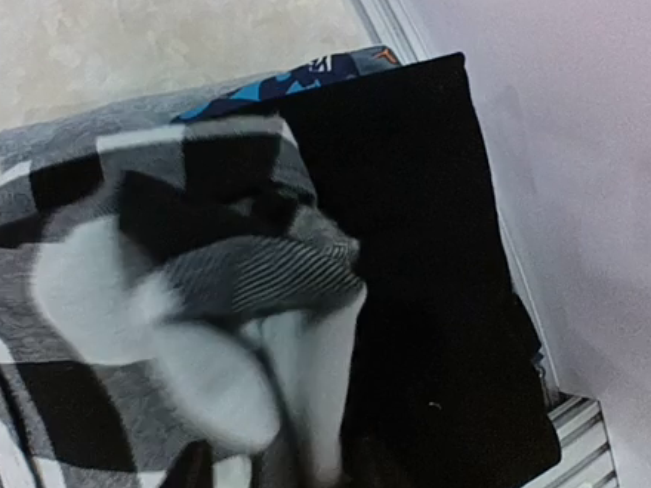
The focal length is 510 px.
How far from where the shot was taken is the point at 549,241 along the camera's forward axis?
351mm

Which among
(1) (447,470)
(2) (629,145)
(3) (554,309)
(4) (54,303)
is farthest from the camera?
(3) (554,309)

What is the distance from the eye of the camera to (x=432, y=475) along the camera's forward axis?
0.716 ft

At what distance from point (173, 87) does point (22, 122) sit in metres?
0.105

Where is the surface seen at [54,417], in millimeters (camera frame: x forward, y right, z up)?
(131, -80, -54)

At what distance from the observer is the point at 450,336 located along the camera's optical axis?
0.236m

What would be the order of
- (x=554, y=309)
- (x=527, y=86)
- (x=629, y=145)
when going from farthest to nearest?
1. (x=554, y=309)
2. (x=527, y=86)
3. (x=629, y=145)

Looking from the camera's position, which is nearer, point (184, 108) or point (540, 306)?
point (184, 108)

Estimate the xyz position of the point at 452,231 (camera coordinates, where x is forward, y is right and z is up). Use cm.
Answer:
(24.7, 6.3, 0.6)

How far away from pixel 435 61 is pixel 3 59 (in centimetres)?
28.2

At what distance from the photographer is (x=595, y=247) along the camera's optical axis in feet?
1.004

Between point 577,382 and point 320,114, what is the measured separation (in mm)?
306

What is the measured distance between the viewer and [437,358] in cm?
22.9

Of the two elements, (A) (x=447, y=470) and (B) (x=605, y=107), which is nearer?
(A) (x=447, y=470)

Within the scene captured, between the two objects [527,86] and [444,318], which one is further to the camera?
[527,86]

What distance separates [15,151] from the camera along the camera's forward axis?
0.240m

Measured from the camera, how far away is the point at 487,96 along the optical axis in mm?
349

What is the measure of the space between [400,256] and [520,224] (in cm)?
18.0

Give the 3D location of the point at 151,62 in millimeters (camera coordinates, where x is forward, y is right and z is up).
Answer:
(302, -113, 118)

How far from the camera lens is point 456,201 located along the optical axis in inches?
9.70

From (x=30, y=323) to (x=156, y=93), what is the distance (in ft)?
0.682

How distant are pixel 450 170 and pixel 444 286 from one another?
0.057 meters

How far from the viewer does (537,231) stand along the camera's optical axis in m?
0.361
